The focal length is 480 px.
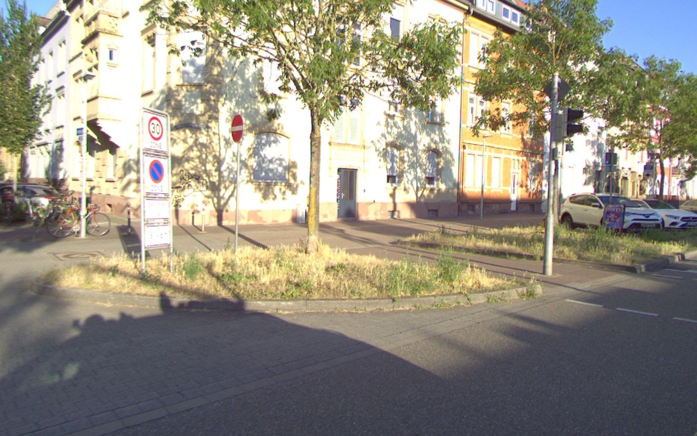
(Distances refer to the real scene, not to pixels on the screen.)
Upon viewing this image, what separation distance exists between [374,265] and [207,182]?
1070 centimetres

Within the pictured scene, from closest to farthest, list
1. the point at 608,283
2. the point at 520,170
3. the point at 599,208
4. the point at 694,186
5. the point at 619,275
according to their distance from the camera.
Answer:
the point at 608,283 → the point at 619,275 → the point at 599,208 → the point at 520,170 → the point at 694,186

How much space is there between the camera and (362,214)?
2310 centimetres

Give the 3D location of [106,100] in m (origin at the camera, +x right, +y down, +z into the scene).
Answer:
(-10.69, -5.00, 20.64)

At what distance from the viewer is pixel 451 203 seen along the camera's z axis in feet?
92.9

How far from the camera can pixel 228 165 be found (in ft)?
60.1

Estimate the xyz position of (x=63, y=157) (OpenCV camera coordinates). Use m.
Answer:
(-18.28, -3.71, 29.99)

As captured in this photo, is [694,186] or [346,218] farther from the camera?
[694,186]

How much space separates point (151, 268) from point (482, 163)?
84.0 ft

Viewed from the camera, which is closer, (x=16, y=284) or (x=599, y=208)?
(x=16, y=284)

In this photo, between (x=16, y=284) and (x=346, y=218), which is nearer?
(x=16, y=284)

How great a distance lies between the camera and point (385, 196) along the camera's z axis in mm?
24515

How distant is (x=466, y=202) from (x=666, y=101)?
11.6 meters

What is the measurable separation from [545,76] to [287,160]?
10.3 metres

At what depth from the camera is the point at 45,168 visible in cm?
3428

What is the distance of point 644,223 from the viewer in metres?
18.5

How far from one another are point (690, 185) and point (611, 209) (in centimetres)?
5791

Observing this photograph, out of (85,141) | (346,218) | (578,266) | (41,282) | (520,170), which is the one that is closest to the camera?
(41,282)

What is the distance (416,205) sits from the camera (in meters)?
26.1

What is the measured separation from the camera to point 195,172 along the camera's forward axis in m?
17.6

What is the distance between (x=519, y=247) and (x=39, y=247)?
11.9 m

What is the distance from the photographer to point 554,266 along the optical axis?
34.2ft

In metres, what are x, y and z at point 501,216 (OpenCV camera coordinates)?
(8.77, -0.12, 28.26)
